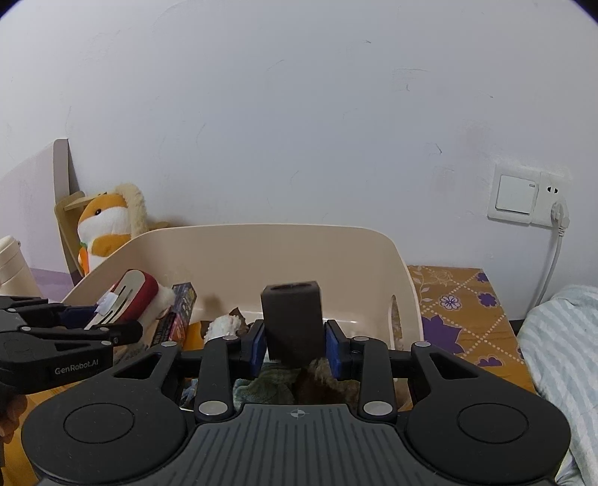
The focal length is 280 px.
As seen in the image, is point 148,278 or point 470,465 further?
point 148,278

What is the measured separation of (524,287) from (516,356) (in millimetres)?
230

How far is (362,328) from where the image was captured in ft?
0.981

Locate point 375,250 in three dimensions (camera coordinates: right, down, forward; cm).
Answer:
(7.4, -1.2, 25.7)

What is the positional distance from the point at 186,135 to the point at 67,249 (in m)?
0.372

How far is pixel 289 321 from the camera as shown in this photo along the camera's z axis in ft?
0.423

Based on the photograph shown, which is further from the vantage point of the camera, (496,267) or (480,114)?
(496,267)

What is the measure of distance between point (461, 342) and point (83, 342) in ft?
1.154

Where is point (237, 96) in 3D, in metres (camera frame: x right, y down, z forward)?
(-0.084, -0.231, 0.333)

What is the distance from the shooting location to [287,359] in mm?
129

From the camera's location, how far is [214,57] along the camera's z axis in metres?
0.304

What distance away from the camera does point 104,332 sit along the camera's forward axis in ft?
0.525

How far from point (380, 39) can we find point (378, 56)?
0.025 m

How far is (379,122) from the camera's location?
0.319 m

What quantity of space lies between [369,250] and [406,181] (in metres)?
0.156

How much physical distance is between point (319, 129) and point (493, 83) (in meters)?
0.260

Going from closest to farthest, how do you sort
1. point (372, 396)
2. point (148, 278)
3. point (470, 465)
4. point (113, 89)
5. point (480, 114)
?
point (470, 465) → point (372, 396) → point (148, 278) → point (480, 114) → point (113, 89)

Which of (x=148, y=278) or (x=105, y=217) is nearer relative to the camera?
(x=148, y=278)

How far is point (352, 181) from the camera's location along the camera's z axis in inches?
14.55

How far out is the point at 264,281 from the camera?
1.048 feet

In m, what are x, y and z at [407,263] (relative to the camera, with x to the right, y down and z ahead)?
(0.173, 0.000, 0.416)

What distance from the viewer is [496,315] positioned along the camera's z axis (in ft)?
0.973

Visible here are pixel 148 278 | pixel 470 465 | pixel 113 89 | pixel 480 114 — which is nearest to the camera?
pixel 470 465
